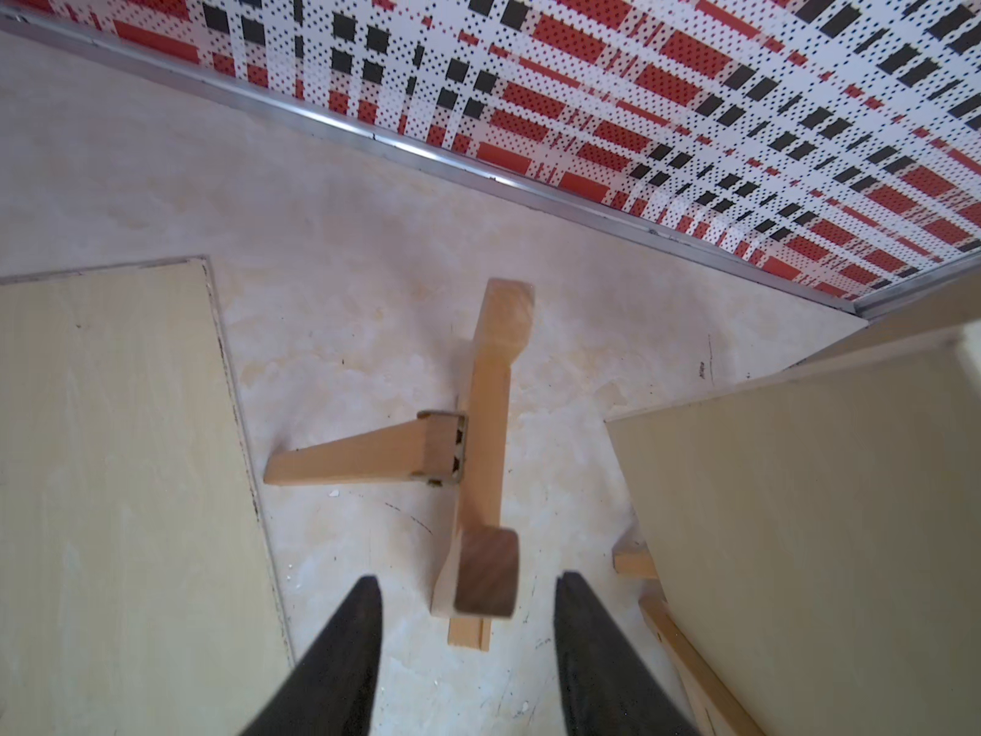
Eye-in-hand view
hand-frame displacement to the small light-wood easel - left by 1 cm; up by 0 cm; forward by 5 cm
